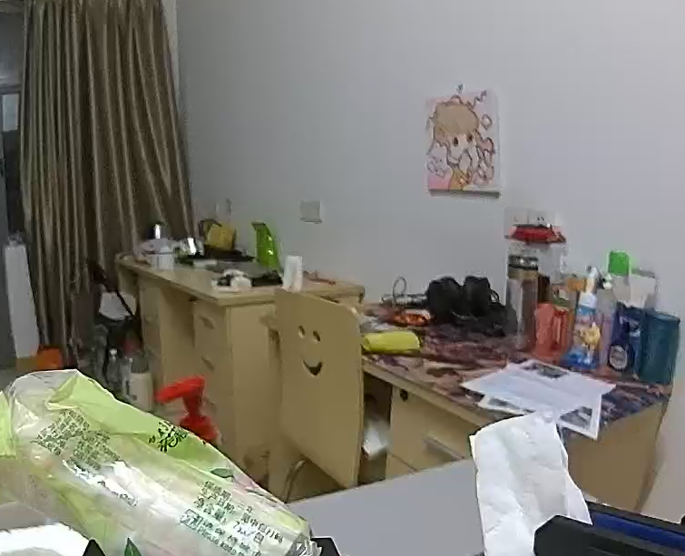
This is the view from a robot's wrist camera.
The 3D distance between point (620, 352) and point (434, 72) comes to 102.4cm.
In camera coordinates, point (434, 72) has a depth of 171.2cm.
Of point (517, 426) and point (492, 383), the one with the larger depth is point (492, 383).
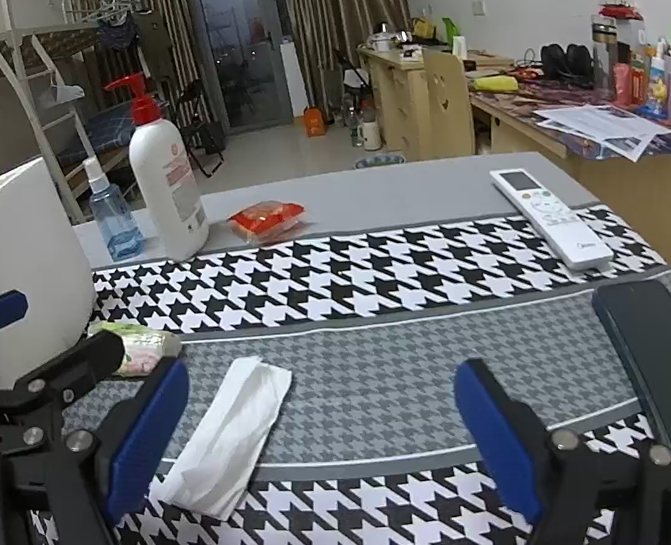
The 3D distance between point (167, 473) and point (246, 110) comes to 402.1cm.
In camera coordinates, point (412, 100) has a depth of 160.9cm.
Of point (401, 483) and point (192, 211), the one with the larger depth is point (192, 211).
